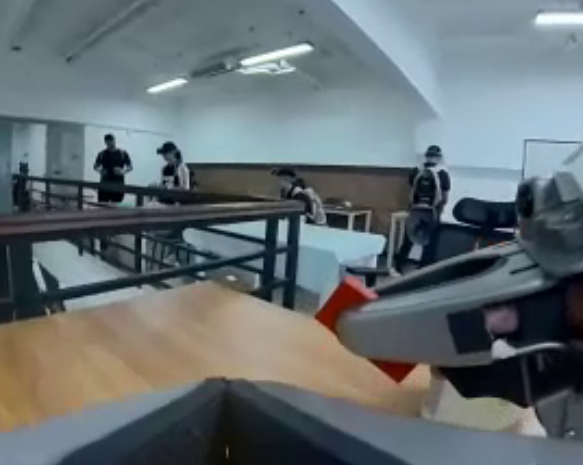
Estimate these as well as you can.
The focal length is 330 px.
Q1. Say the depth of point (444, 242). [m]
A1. 1.77 meters

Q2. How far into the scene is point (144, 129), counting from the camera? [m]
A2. 6.65 meters

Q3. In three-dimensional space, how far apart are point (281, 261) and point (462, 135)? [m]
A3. 3.93 meters

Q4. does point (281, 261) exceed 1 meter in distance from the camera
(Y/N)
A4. Y

